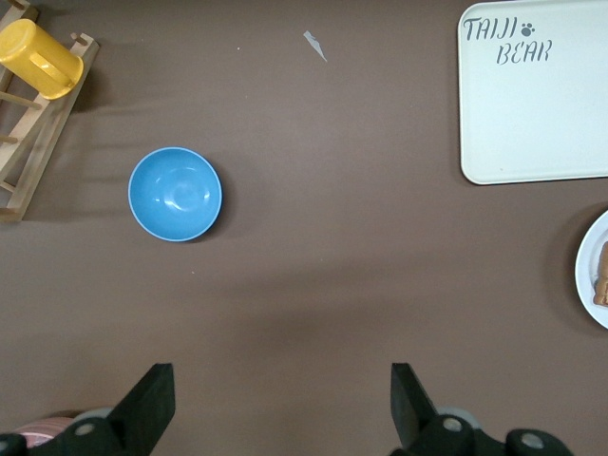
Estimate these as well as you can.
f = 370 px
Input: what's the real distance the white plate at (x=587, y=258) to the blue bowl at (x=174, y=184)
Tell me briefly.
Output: Straight line: 64.0 cm.
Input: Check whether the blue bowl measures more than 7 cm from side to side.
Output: yes
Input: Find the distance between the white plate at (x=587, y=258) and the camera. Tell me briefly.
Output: Estimated at 55.7 cm.
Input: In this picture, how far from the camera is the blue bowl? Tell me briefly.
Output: The camera is 55.8 cm from the blue bowl.
